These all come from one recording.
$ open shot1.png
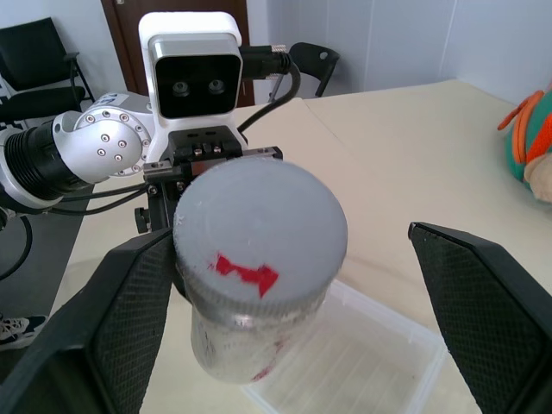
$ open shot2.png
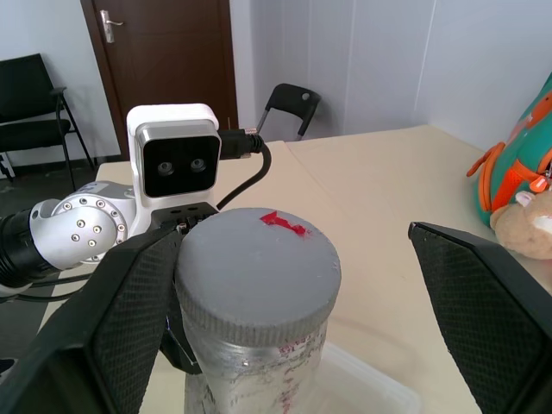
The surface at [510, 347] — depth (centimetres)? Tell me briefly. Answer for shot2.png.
Estimated at 6.1 centimetres.
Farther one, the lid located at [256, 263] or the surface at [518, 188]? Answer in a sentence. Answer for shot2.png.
My answer is the surface at [518, 188].
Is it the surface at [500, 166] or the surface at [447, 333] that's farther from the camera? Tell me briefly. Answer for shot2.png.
Probably the surface at [500, 166].
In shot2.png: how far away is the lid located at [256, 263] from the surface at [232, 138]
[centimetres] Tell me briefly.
Close to 13.4 centimetres.
